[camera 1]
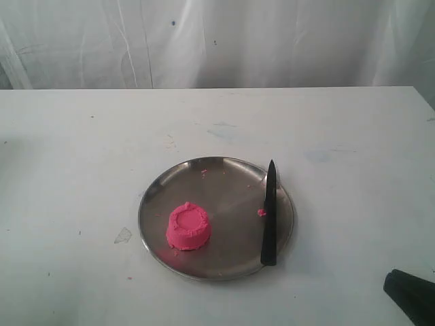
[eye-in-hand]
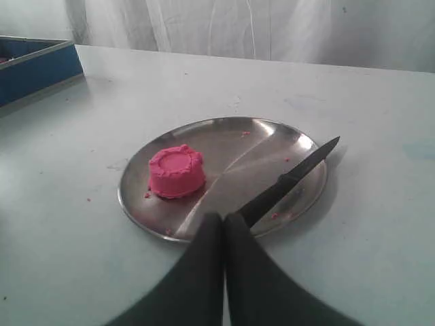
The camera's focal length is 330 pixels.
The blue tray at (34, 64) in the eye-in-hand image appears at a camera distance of 817 millimeters.
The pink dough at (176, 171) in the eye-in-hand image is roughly 68 millimeters across.
